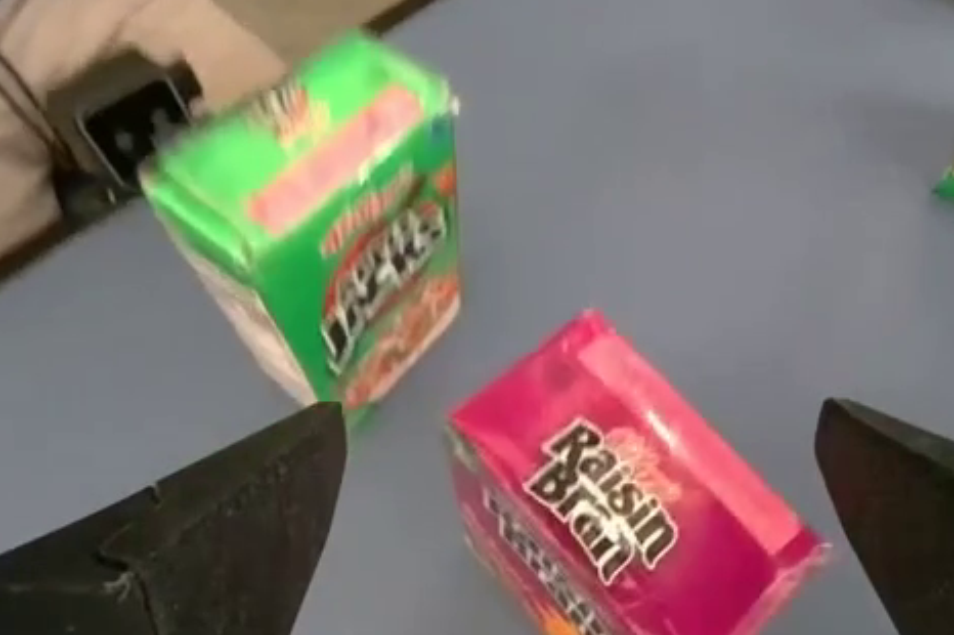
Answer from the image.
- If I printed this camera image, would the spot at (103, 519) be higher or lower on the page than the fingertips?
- The spot at (103, 519) is lower in the camera image.
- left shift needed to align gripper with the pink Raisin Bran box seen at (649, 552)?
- no
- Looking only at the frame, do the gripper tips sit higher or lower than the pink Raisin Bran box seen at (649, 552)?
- In the frame, the gripper tips appear higher than the pink Raisin Bran box seen at (649, 552).
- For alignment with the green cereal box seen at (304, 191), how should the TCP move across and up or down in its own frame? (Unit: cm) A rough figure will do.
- You'd move 7 centimeters left and 3 centimeters up.
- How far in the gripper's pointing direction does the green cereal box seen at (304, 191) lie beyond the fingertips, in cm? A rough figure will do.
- About 7 centimeters, forward only.
